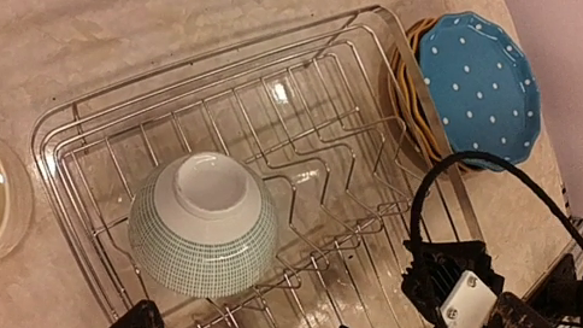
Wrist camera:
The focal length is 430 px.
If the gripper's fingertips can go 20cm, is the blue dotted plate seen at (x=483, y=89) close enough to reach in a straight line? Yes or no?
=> no
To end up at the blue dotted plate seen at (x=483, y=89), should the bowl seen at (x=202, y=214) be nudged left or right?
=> right
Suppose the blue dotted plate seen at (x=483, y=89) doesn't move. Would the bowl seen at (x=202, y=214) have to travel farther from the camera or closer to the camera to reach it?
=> farther
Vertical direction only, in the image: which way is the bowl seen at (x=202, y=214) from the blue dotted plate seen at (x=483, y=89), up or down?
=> down
